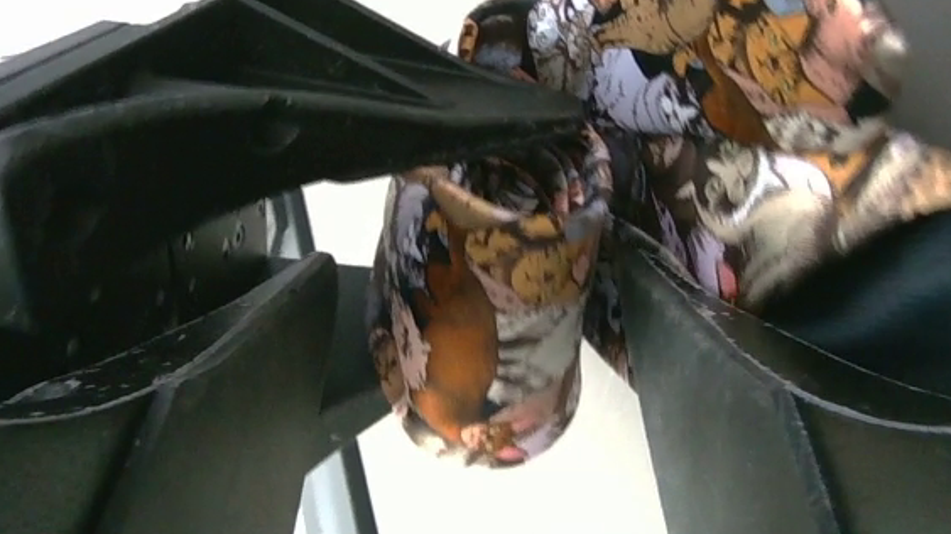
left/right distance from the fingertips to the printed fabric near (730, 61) Right by 1.7 in
